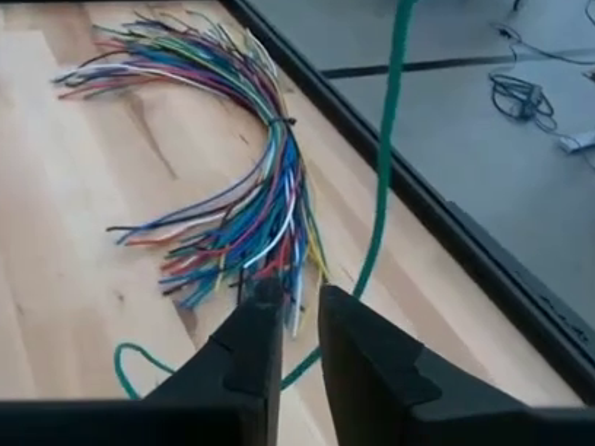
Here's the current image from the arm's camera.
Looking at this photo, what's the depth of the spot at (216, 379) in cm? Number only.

6.2

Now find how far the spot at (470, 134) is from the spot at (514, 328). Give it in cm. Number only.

188.2

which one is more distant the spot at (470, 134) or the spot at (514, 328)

spot at (470, 134)

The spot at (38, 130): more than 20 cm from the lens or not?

Yes.

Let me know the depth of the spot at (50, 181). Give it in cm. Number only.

33.0

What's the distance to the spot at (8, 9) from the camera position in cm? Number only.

46.1

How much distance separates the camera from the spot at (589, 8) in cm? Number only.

391.2

